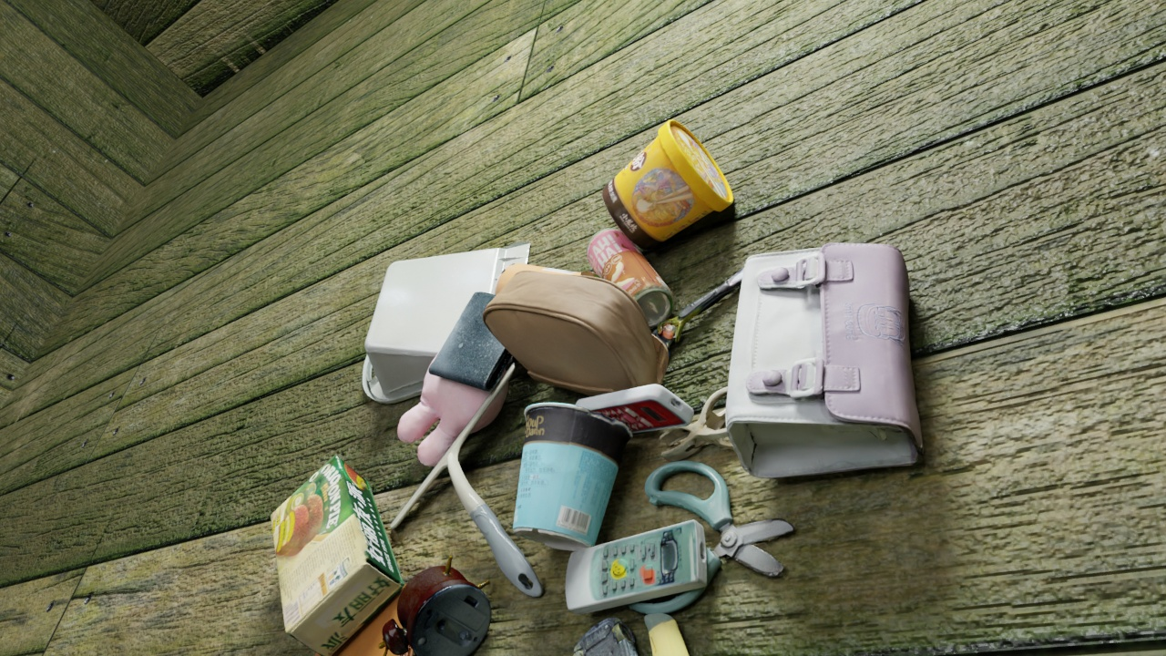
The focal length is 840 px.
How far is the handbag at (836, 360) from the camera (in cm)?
70.8
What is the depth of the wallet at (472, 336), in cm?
98.7
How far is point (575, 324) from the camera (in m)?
0.83
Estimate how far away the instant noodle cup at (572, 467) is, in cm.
80.4
